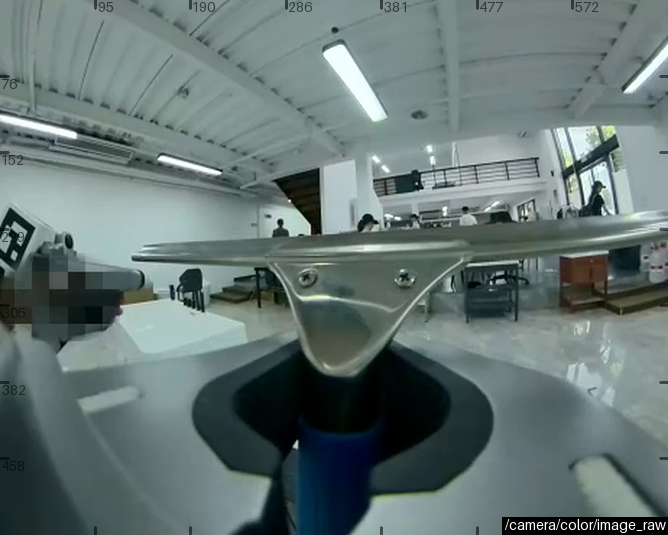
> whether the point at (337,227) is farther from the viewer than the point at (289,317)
yes
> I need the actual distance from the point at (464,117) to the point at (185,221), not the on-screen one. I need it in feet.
18.6 ft
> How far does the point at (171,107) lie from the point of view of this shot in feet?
6.3 ft
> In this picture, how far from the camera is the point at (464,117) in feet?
7.9 ft
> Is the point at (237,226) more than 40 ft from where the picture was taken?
no
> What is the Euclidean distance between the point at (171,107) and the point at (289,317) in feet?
11.2 ft
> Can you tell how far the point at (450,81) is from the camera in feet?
5.0 ft
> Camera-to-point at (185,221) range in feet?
14.0 ft
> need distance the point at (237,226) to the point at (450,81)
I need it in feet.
17.6 ft
